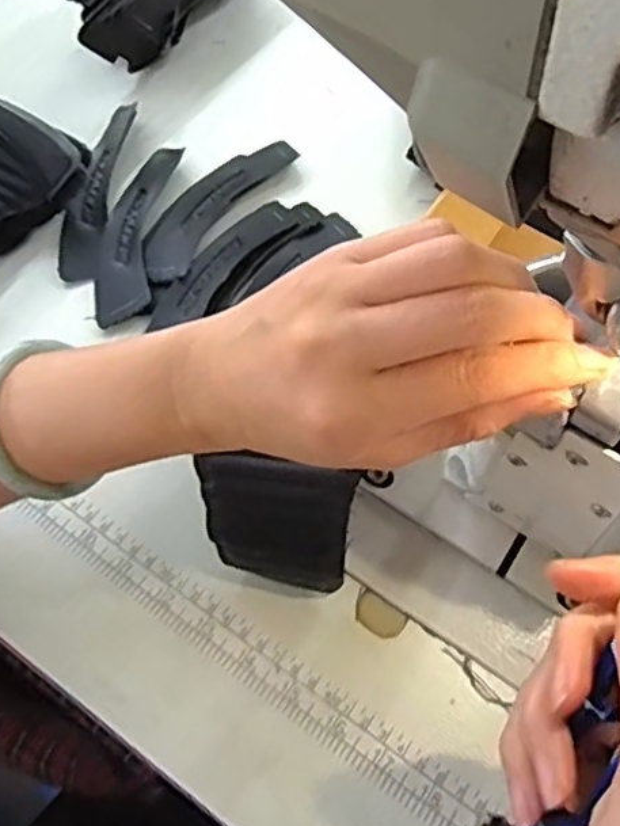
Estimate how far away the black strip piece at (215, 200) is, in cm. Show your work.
Edges: (285, 142), (148, 283)
True span ≈ 12.7 cm
Span in pixels = sqrt((285 - 148)^2 + (283 - 142)^2) = 197 px
Focal length ≈ 770 px
Depth = focal length * true span / span in pixels = 770 * 12.7 / 197 = 49.6 cm
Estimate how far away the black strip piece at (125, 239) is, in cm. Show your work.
Edges: (153, 152), (118, 325)
True span ≈ 10.9 cm
Span in pixels = sqrt((153 - 118)^2 + (325 - 152)^2) = 177 px
Depth = focal length * true span / span in pixels = 770 * 10.9 / 177 = 47.4 cm
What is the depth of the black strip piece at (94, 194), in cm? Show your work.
Edges: (118, 108), (72, 285)
True span ≈ 11.7 cm
Span in pixels = sqrt((118 - 72)^2 + (285 - 108)^2) = 183 px
Depth = focal length * true span / span in pixels = 770 * 11.7 / 183 = 49.2 cm
